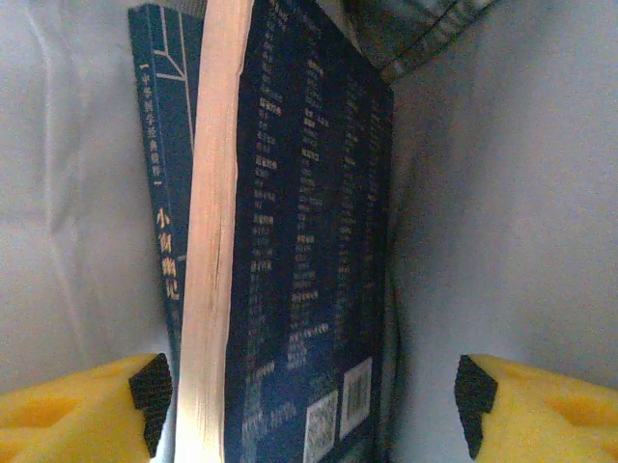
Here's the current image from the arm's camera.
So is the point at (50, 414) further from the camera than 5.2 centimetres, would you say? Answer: yes
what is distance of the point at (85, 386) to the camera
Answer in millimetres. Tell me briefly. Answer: In camera coordinates, the point at (85, 386) has a depth of 73 millimetres.
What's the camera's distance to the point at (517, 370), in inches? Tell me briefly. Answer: The depth of the point at (517, 370) is 3 inches.
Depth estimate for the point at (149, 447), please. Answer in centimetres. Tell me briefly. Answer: The point at (149, 447) has a depth from the camera of 8 centimetres.
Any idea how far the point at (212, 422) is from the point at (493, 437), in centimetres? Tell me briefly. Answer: Straight-line distance, the point at (212, 422) to the point at (493, 437): 6 centimetres.
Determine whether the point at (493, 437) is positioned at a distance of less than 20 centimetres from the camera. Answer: yes
